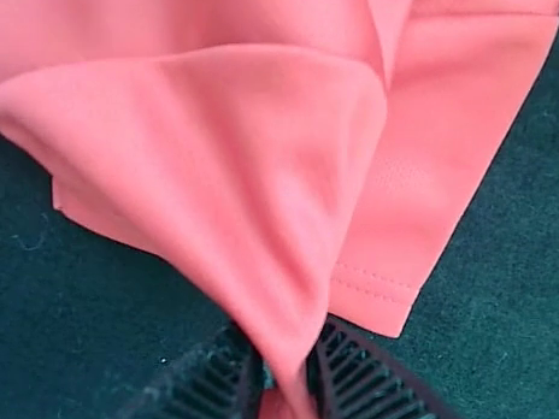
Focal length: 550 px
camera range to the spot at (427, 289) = 0.175 m
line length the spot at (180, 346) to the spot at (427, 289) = 0.085 m
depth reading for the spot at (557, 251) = 0.167 m
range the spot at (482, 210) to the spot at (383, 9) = 0.069 m
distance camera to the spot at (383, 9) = 0.132 m
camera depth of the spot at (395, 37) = 0.136 m
